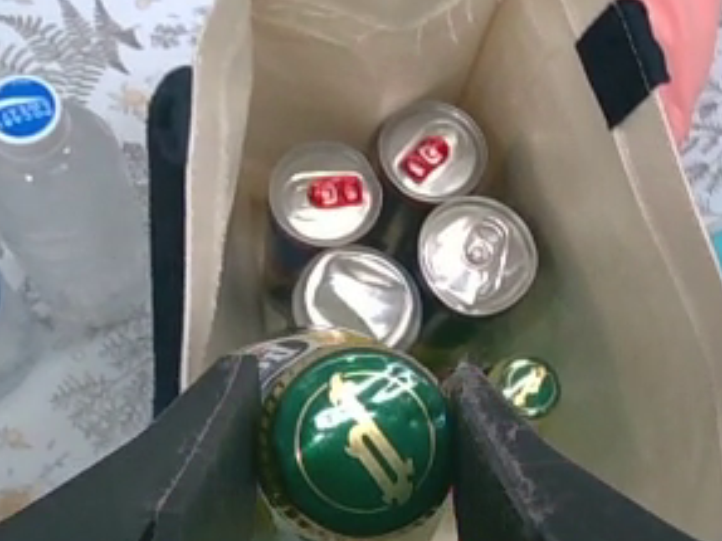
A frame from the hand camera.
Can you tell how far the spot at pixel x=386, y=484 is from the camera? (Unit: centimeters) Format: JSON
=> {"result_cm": 12.9}
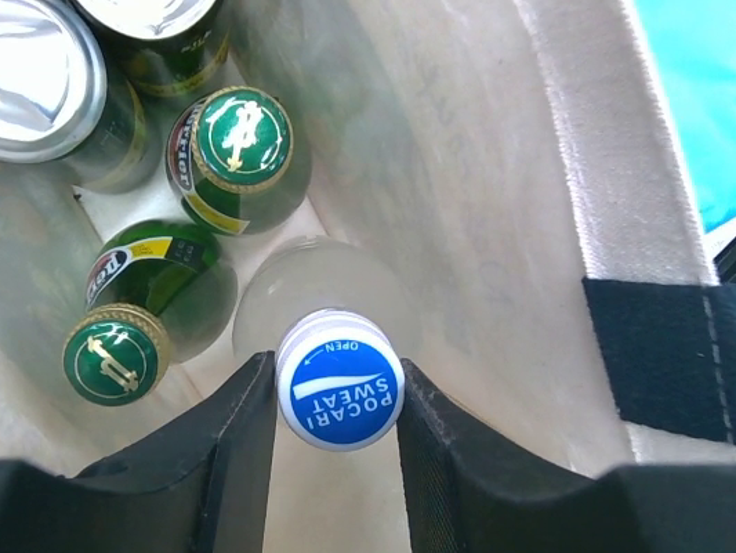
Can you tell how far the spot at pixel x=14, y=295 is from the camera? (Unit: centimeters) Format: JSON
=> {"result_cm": 19.8}
